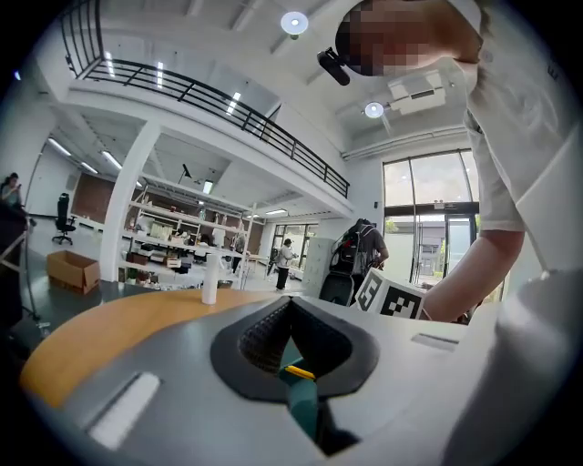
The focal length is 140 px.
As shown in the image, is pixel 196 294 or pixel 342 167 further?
pixel 342 167

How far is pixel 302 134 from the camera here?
3163 mm

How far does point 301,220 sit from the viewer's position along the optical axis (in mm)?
5467

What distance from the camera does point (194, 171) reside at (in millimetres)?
2925

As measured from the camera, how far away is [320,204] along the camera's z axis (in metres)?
3.467

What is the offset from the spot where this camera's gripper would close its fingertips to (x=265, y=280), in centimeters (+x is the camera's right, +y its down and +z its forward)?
(-82.7, 152.2, 403.6)

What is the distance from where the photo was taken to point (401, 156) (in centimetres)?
324.7

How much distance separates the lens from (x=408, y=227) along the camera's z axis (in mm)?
3028

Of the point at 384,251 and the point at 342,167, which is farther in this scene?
the point at 342,167

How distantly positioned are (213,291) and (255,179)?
2.960 meters

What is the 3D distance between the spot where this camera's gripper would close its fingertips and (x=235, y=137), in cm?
244.9

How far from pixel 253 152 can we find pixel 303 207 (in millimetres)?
2847

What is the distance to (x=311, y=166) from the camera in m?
3.340

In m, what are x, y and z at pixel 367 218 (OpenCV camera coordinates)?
(2.210, -0.350, 3.705)

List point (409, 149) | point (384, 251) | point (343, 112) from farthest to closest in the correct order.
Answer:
point (343, 112) > point (409, 149) > point (384, 251)

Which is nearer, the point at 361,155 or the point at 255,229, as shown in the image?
the point at 361,155

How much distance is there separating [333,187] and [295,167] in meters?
1.861

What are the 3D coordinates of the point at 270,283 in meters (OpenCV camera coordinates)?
(-0.647, 1.589, 3.963)

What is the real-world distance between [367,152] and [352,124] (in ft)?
3.884

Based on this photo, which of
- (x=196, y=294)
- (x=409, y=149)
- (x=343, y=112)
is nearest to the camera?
(x=196, y=294)

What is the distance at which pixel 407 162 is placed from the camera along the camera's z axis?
3179 millimetres

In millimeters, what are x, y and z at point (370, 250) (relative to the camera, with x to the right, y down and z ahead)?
(694, 176, 1113)

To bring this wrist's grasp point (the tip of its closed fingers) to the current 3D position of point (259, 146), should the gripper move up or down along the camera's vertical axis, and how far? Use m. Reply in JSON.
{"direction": "up", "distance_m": 1.479}

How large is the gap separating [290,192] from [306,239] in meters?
2.690

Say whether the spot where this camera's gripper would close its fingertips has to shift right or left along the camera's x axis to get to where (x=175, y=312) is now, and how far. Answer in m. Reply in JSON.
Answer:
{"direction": "left", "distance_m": 0.343}

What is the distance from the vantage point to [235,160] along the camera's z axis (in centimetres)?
205.1

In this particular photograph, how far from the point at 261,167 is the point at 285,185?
664mm
